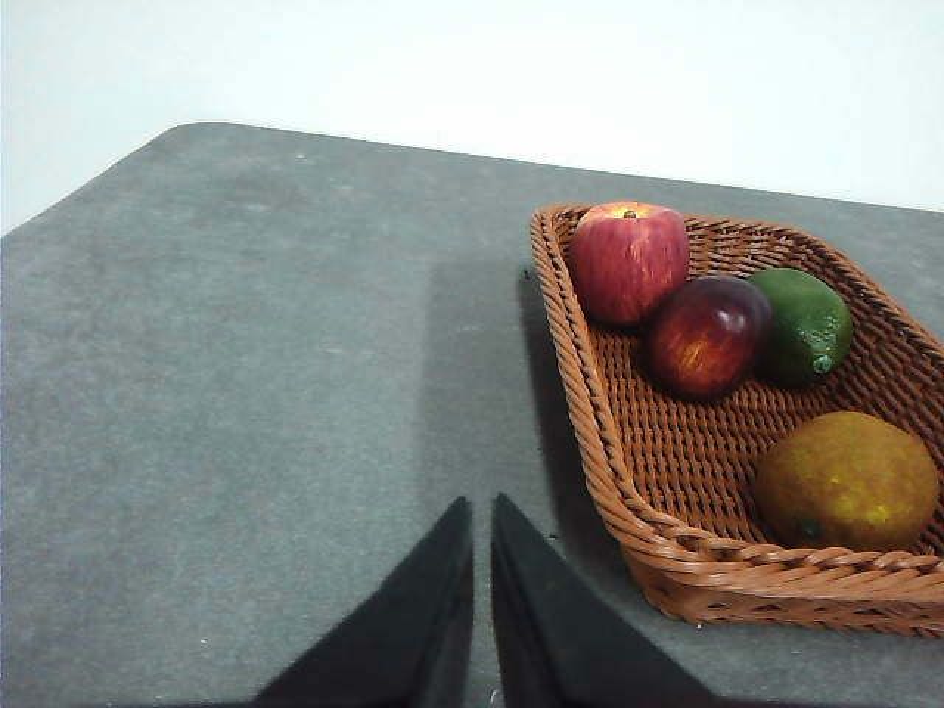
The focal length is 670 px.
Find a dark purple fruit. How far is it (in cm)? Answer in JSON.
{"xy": [707, 334], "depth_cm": 32.8}
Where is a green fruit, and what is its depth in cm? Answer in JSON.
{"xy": [804, 326], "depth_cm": 34.9}
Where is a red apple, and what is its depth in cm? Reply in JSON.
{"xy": [630, 261], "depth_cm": 37.0}
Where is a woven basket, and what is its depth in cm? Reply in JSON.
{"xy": [590, 428], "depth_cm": 24.1}
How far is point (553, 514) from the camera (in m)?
0.289
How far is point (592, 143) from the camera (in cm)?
72.1
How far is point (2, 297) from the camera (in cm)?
38.2
